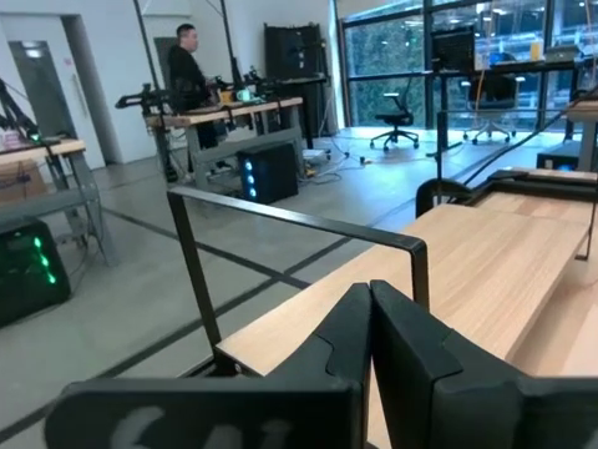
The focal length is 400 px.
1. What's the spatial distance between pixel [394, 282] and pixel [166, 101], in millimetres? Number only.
3541
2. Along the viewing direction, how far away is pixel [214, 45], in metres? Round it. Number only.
5.01
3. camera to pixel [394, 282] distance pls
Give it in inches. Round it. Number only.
15
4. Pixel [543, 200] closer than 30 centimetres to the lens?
no
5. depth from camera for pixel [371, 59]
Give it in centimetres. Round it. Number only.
496
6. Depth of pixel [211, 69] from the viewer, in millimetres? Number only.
5131
